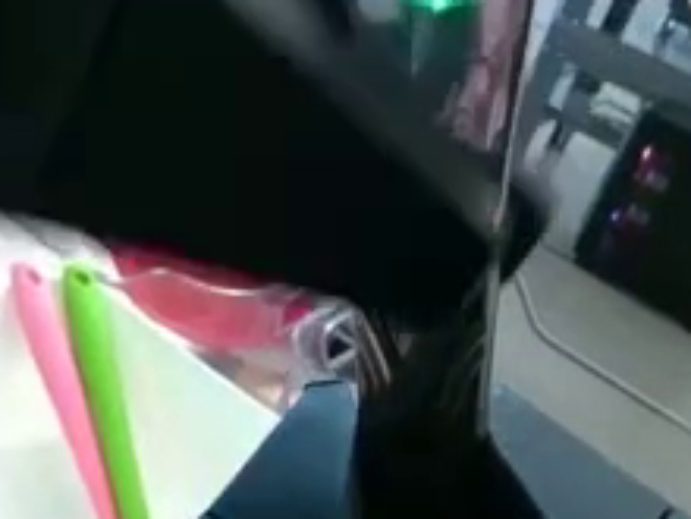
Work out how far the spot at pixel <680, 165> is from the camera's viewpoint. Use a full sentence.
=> From the viewpoint of this photo, the spot at pixel <680, 165> is 2.716 meters away.
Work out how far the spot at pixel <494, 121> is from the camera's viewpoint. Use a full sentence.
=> From the viewpoint of this photo, the spot at pixel <494, 121> is 0.084 meters away.
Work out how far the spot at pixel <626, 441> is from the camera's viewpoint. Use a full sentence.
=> From the viewpoint of this photo, the spot at pixel <626, 441> is 2.249 meters away.
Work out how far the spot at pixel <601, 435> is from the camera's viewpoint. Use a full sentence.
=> From the viewpoint of this photo, the spot at pixel <601, 435> is 2.239 meters away.
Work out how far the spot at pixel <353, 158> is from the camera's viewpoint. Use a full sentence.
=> From the viewpoint of this photo, the spot at pixel <353, 158> is 0.081 meters away.
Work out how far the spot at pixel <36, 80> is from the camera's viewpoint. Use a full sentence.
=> From the viewpoint of this photo, the spot at pixel <36, 80> is 0.084 meters away.
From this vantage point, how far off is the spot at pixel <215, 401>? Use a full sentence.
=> The distance from the camera to the spot at pixel <215, 401> comes out to 0.398 meters.
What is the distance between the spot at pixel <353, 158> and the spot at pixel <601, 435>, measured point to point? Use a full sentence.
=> As the crow flies, the spot at pixel <353, 158> to the spot at pixel <601, 435> is 2.263 meters.
